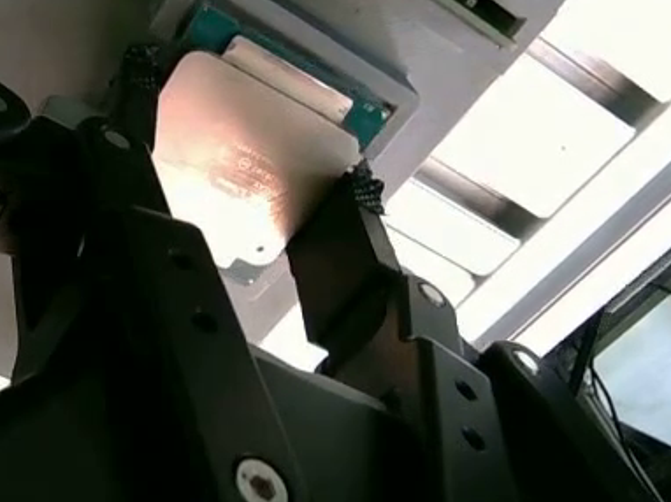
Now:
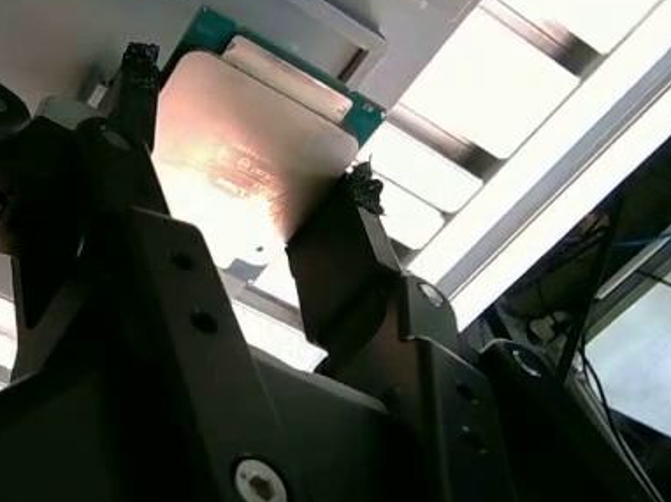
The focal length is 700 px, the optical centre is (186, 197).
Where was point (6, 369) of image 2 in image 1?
out of view
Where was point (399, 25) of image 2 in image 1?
[430, 73]
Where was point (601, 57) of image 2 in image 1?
[661, 106]
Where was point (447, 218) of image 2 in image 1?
[478, 281]
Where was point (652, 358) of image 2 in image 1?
[662, 372]
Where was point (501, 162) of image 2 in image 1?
[541, 221]
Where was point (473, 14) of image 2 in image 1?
[518, 61]
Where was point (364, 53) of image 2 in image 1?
[391, 108]
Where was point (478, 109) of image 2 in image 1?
[517, 163]
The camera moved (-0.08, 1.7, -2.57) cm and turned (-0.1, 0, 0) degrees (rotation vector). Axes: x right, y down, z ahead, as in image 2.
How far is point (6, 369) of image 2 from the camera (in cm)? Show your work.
In image 1: out of view, so can't triangulate
Depth by eye: about 26.2 cm
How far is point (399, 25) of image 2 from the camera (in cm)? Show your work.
In image 1: (430, 73)
Lens distortion: small
With the camera's turn undone = (430, 73) rotated by (0.1, 0, 0) degrees = (430, 72)
Parallax in y = 72 - 25 = 47 px
Pixels from centre = 72 - 197 = -125 px
Depth = (focal length * move down - pixels from centre * move ahead) / parallax = (700 * 1.7 - (-125) * (-2.57)) / 47 = (1190 - 321.25) / 47 = 868.75 / 47 = 18.5 cm
